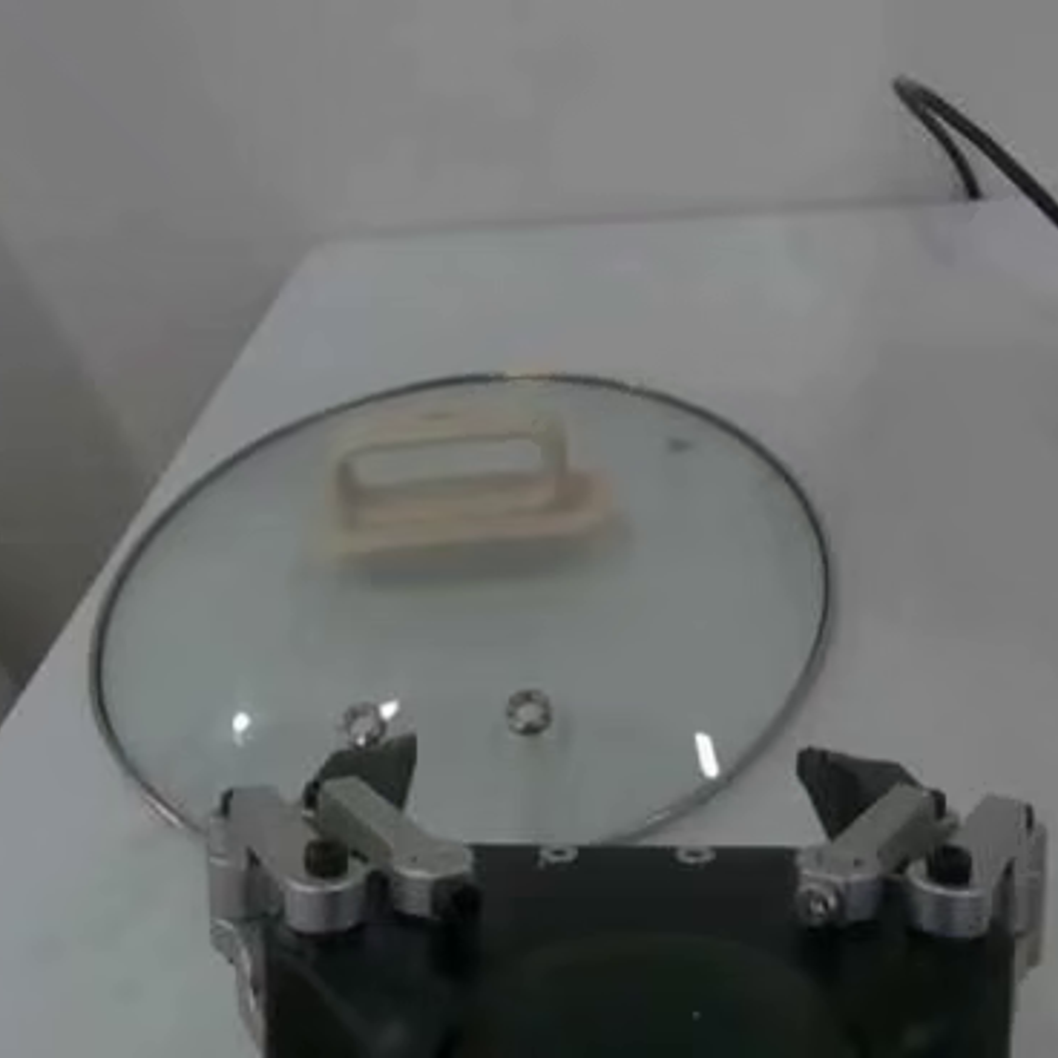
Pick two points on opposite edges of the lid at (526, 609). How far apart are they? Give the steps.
Actual size ≈ 27.2 cm
Edges: (104, 609), (826, 609)
Apparent size = 826 - 104 = 722 px
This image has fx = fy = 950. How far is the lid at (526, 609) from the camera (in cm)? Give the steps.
Depth = focal length · actual size / apparent size = 950 · 27.2 / 722 = 35.8 cm
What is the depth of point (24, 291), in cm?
67.1
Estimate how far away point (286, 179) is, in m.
0.621
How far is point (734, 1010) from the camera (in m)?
0.124
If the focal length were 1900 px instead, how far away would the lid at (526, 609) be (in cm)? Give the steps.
Depth = focal length · actual size / apparent size = 1900 · 27.2 / 722 = 71.6 cm
